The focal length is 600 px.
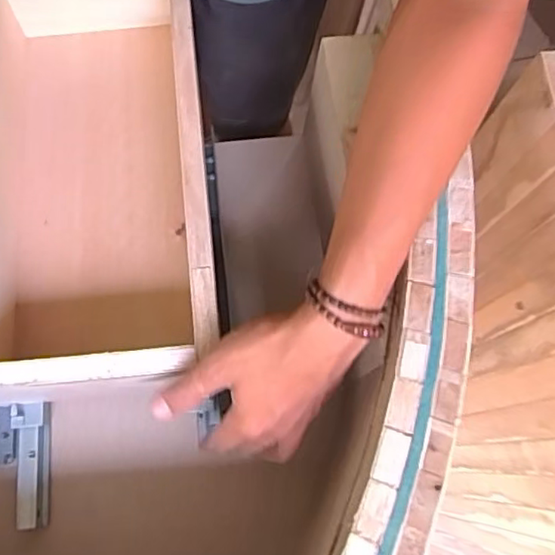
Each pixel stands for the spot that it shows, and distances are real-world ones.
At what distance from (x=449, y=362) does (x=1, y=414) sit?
0.388 meters

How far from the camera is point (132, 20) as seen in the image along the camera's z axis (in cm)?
60.2

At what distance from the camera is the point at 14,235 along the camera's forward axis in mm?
535

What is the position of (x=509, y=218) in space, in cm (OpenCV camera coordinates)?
(19.9, -5.4, 54.2)

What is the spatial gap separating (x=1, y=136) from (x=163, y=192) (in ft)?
0.586

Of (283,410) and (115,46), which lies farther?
(115,46)

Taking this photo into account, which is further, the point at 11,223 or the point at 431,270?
the point at 11,223

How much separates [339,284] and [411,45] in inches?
5.77

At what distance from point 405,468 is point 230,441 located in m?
0.129

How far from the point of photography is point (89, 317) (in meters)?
0.526

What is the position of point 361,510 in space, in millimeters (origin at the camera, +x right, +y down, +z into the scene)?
(44, 127, 356)

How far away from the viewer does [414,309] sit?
0.390 metres

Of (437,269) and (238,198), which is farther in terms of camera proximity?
(238,198)

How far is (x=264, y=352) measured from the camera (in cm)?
38.3

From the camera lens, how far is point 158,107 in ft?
1.942

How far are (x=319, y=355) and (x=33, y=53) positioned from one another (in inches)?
18.17

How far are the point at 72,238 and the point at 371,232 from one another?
31.4 cm

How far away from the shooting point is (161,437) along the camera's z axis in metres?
0.564

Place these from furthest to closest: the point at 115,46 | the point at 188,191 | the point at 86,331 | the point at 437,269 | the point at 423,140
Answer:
the point at 115,46, the point at 86,331, the point at 188,191, the point at 437,269, the point at 423,140

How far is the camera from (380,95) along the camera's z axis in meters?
0.366

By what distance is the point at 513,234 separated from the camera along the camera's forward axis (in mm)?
542

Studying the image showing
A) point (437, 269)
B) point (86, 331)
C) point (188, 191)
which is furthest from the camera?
point (86, 331)

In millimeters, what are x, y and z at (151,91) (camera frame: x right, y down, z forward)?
(-132, -195, 598)
